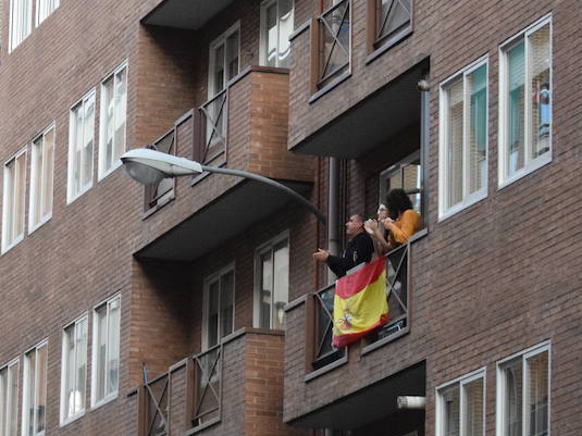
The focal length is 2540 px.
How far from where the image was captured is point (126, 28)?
116 ft

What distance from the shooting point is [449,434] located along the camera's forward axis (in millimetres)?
24977

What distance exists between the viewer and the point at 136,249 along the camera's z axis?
3407 cm

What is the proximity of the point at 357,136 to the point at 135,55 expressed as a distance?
678 cm

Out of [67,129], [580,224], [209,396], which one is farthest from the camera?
[67,129]

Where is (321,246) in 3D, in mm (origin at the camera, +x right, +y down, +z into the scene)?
(366, 340, 30589)

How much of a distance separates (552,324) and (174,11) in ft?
41.7

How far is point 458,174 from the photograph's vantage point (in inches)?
996

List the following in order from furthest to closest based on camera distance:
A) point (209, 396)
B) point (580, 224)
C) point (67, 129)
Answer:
point (67, 129) → point (209, 396) → point (580, 224)

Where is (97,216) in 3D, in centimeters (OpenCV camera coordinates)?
(-272, -1, 3560)

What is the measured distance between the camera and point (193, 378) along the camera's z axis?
31.7 metres

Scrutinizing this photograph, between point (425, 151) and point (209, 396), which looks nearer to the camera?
point (425, 151)

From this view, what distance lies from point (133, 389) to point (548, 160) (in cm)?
1140

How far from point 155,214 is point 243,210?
70.8 inches

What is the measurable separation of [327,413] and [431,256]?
11.8ft

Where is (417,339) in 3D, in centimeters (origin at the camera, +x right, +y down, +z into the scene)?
(127, 122, 2559)

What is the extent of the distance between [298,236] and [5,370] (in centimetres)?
890

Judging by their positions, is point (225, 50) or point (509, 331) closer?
point (509, 331)

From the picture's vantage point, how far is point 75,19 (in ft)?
123

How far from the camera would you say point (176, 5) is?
3422cm

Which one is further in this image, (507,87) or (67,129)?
(67,129)

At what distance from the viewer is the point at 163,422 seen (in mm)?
32605

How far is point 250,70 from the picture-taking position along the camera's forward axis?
1216 inches
